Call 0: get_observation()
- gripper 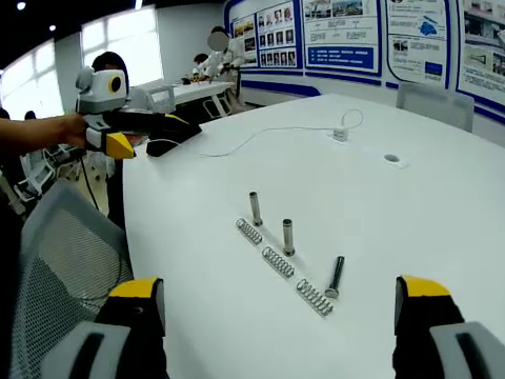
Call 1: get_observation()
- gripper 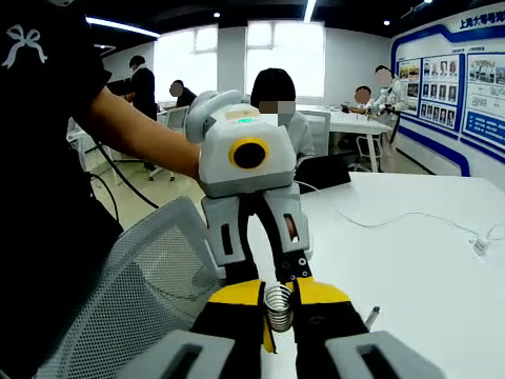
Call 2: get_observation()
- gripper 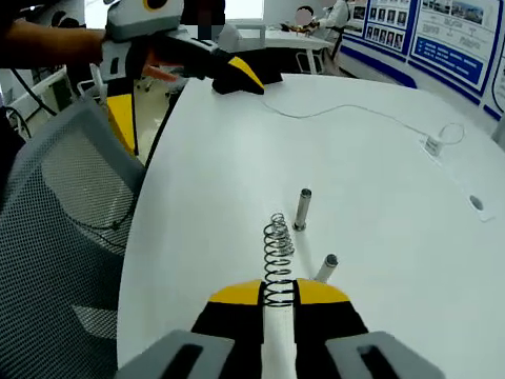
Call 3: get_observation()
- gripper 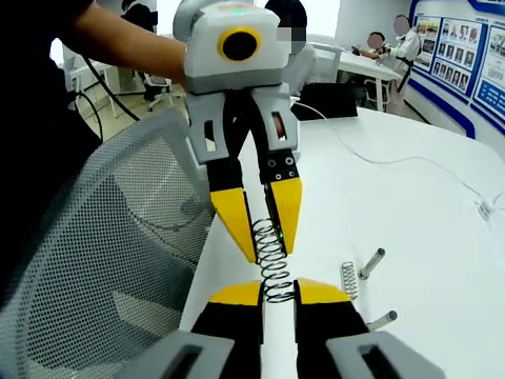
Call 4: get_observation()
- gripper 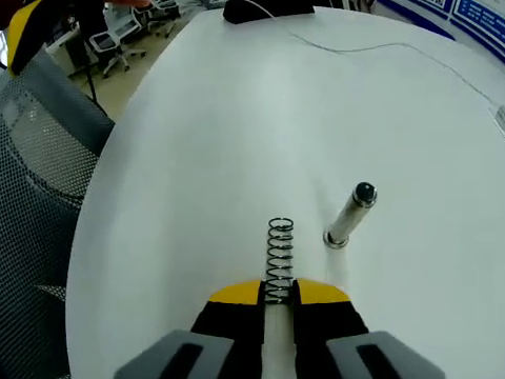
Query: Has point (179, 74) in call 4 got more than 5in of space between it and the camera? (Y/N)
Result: Y
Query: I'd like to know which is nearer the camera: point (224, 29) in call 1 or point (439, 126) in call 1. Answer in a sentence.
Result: Point (439, 126) in call 1 sits closer.
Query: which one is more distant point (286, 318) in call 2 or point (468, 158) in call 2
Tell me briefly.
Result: Looks like point (468, 158) in call 2.
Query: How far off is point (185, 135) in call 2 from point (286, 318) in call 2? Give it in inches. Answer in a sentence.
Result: My estimate is 14.4in.
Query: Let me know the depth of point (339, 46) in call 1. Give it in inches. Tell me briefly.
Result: About 142.8in.
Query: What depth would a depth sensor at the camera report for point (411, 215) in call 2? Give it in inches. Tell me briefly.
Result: Estimated at 10.4in.
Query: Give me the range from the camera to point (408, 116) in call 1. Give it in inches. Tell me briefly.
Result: Somewhere near 123.1in.
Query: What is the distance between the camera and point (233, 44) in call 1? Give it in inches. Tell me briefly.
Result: Approximately 159.7in.
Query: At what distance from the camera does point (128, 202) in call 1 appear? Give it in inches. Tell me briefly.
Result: About 89.1in from the camera.
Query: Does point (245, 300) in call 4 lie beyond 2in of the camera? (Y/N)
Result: Y
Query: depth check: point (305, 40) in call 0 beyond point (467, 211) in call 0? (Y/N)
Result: Y
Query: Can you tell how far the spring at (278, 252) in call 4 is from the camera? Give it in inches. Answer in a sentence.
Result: It's 5.3in away.
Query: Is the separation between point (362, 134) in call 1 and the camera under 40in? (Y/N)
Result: N
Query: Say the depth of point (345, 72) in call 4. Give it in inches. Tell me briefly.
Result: 9.3in from the camera.
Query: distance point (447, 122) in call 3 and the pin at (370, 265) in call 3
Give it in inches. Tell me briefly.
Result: About 128.9in.
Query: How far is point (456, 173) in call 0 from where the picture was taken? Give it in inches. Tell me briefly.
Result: About 14.7in.
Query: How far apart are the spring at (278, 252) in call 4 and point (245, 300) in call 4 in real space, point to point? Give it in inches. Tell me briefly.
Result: Best guess: 2.1in.
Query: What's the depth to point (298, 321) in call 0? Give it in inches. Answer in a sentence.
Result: It's about 8.3in away.
